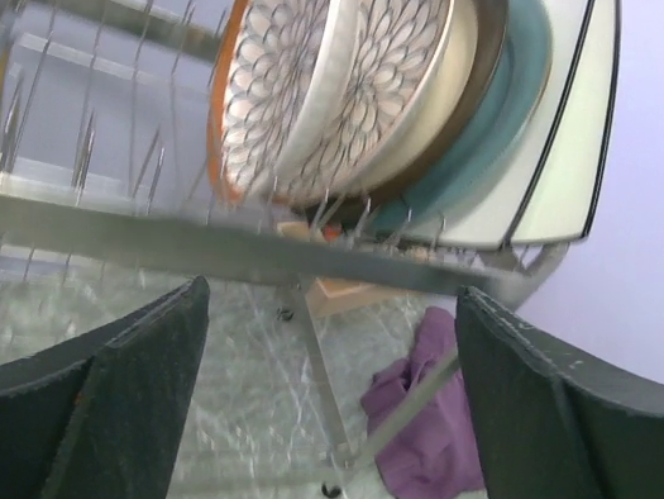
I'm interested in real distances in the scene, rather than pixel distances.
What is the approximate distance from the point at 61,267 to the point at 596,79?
61.6 centimetres

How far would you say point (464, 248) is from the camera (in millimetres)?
317

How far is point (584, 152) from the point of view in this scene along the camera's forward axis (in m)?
0.32

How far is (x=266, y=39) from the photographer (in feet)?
1.23

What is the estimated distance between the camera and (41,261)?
620mm

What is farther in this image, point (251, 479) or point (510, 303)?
point (251, 479)

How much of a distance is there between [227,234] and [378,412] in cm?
48.7

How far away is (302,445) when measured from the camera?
0.61 metres

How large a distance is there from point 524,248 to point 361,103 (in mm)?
160

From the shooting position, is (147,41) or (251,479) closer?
(147,41)

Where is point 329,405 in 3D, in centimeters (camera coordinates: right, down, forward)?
(-0.3, 20.7, 66.2)

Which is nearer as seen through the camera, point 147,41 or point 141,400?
point 141,400

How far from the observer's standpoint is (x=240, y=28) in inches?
15.02

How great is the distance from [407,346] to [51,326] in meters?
0.52

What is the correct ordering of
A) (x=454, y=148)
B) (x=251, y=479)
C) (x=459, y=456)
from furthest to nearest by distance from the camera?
1. (x=459, y=456)
2. (x=251, y=479)
3. (x=454, y=148)

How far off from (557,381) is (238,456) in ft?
1.79

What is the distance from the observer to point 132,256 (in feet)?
0.80

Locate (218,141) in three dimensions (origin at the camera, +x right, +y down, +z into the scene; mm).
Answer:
(-89, -85, 389)

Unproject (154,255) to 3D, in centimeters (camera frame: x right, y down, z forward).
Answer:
(-8.7, 0.3, 24.7)

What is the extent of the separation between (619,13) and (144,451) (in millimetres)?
406

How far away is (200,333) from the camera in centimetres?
14.4

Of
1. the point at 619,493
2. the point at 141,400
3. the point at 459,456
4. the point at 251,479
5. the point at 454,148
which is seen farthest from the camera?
the point at 459,456

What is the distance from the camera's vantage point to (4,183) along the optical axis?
0.21m
